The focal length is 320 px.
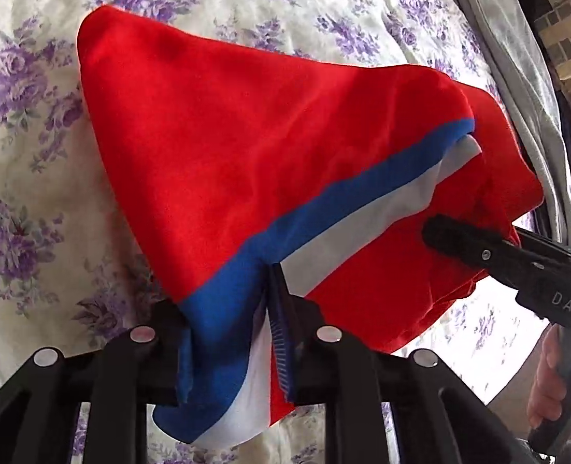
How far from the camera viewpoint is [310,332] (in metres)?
0.083

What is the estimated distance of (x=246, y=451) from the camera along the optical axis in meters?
0.156

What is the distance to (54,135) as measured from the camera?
0.123 m

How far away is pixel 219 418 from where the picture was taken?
0.095m

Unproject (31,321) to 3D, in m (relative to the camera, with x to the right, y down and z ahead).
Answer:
(-0.118, 0.048, 0.113)

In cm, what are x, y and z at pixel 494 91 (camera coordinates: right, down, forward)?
(32.7, -19.4, 37.3)

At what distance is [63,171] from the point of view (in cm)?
12.6

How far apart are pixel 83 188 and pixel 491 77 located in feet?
1.778

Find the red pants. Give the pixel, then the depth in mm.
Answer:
(237, 145), 115 mm

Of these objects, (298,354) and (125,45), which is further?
(125,45)

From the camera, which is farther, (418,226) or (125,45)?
(418,226)

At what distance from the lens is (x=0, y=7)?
9.6 centimetres

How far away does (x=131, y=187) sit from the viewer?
94 millimetres

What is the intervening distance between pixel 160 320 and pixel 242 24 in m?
0.188

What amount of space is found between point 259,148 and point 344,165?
4.6 cm

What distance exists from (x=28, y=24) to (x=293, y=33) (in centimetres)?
17.9

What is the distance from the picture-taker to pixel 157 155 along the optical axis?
3.86 inches

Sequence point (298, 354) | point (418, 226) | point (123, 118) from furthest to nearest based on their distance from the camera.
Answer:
point (418, 226) > point (123, 118) > point (298, 354)

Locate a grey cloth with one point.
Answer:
(511, 63)
